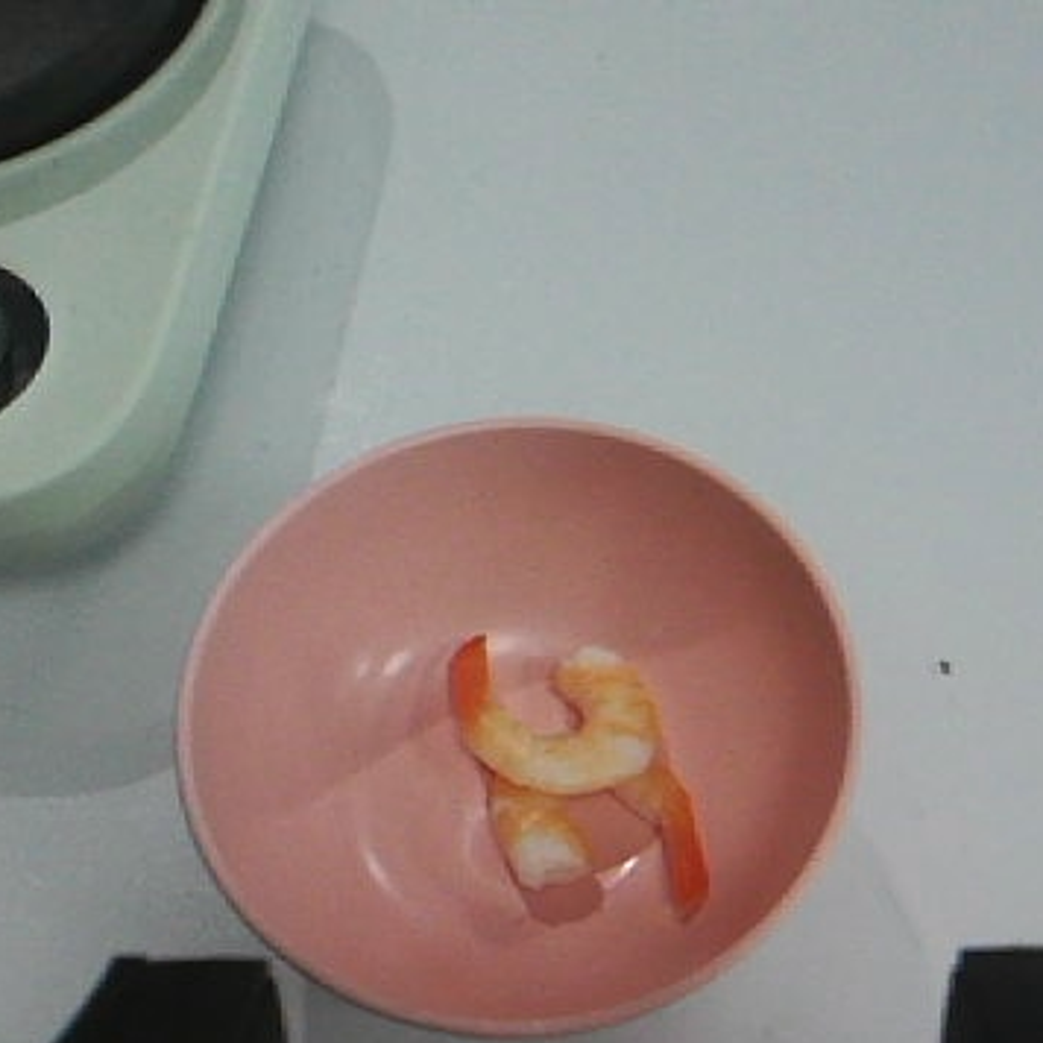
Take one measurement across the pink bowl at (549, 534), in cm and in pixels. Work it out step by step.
Actual size ~ 13.2 cm
Opposite edges: (180, 726), (856, 726)
Size in the image = 856 - 180 = 676 px
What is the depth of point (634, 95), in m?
0.448
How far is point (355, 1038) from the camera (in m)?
0.313
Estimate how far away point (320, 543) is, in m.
0.311
